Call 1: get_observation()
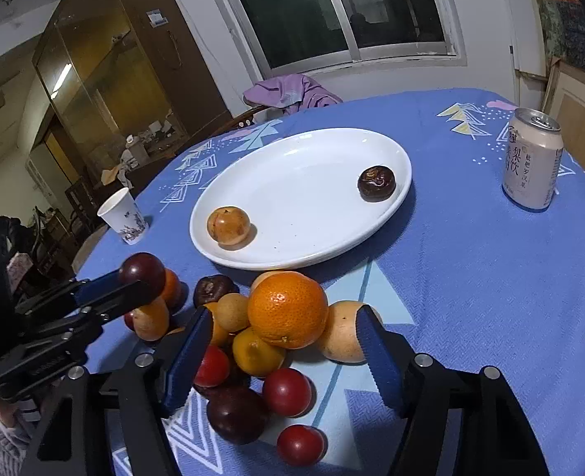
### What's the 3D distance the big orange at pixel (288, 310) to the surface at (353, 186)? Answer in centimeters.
19 cm

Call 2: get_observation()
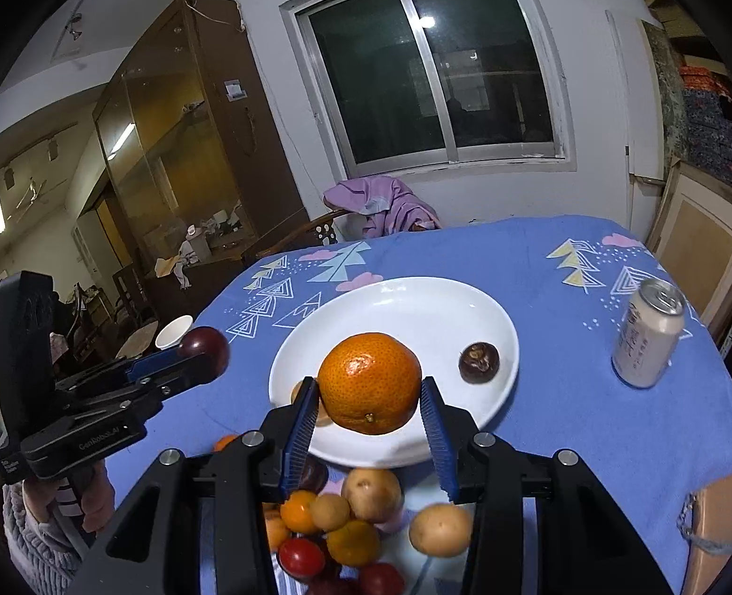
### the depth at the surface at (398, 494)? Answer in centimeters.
17 cm

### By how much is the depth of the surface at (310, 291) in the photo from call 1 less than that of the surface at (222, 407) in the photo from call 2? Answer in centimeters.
19 cm

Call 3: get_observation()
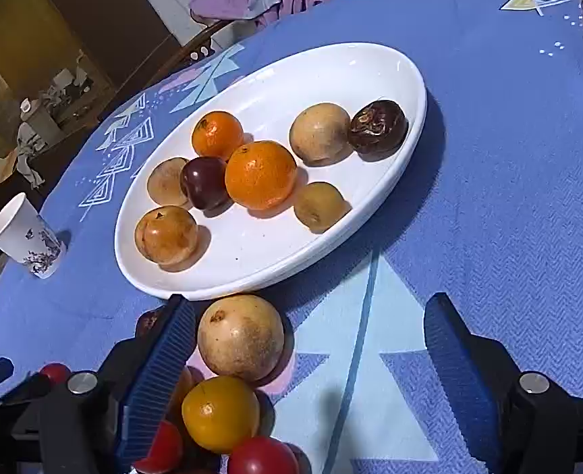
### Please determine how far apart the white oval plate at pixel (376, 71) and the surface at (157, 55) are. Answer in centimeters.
129 cm

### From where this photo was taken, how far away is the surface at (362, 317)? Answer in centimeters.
20 cm

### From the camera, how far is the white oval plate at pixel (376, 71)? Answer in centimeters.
30 cm

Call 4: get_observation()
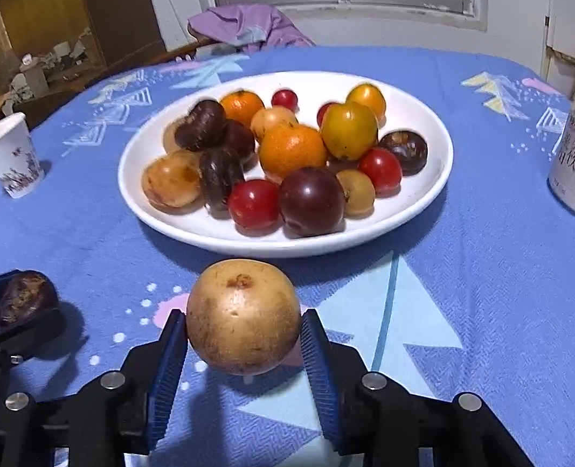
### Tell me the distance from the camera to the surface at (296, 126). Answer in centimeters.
22 cm

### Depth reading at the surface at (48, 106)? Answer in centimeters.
95 cm

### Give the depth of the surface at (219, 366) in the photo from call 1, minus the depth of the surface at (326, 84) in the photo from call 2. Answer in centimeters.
-106 cm

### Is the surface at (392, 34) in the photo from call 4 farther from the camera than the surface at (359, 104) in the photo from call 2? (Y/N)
N

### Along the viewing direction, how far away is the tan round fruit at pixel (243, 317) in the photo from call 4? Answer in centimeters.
11 cm

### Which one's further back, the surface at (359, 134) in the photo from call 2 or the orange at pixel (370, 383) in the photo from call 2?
the surface at (359, 134) in the photo from call 2

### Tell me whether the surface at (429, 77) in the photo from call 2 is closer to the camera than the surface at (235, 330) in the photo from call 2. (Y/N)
N

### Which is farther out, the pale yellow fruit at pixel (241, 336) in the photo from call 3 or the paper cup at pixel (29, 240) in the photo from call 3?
the paper cup

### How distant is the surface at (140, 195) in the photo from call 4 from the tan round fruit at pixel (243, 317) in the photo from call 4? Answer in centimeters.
14 cm

